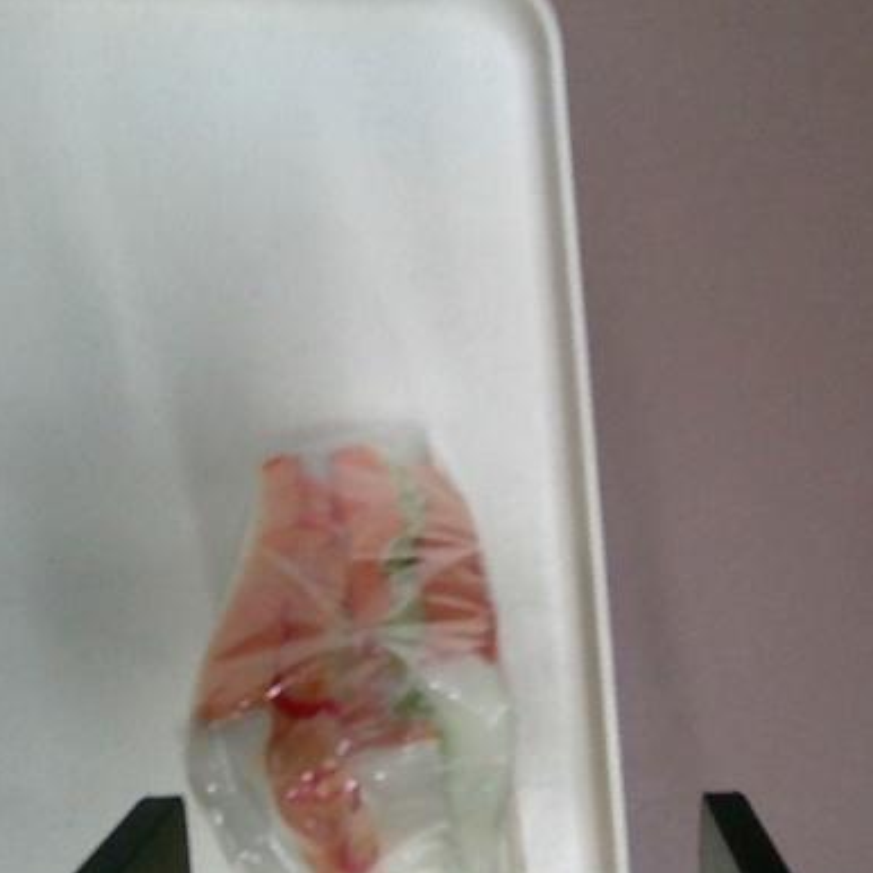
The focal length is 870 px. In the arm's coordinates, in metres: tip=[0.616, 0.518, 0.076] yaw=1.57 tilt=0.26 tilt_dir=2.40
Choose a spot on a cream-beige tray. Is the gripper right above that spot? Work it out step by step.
Cream-beige tray: at (46, 231)
Where the gripper would land: (438, 768)
Gap right in the image ≈ -0.094 m
Gap up in the image ≈ 0.129 m
Image right, in the arm's axes = (cos(yaw), sin(yaw)) = (cos(1.57), sin(1.57)) = (0.001, 1.000)
Image up, in the arm's axes = (-sin(yaw), cos(yaw)) = (-1.000, 0.001)
Move = gap right × image right + gap up × image up = -0.094 × (0.001, 1.000) + 0.129 × (-1.000, 0.001) = (-0.129, -0.094) m
Target = tip + move = (0.616, 0.518) + (-0.129, -0.094) = (0.487, 0.424) m
Length of the move = √((-0.129)² + (-0.094)²) = 0.160 m
Lined up (within 0.02 m)? 0.160 ≥ 0.02, so no
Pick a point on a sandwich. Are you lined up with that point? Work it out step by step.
Sandwich: at (358, 729)
Where the gripper would land: (438, 768)
Gap right in the image ≈ -0.017 m
Gap up in the image ≈ 0.010 m
Image right, in the arm's axes = (cos(yaw), sin(yaw)) = (cos(1.57), sin(1.57)) = (0.001, 1.000)
Image up, in the arm's axes = (-sin(yaw), cos(yaw)) = (-1.000, 0.001)
Move = gap right × image right + gap up × image up = -0.017 × (0.001, 1.000) + 0.010 × (-1.000, 0.001) = (-0.010, -0.017) m
Target = tip + move = (0.616, 0.518) + (-0.010, -0.017) = (0.606, 0.501) m
Length of the move = √((-0.010)² + (-0.017)²) = 0.01972 m
Lined up (within 0.02 m)? 0.01972 < 0.02, so yes
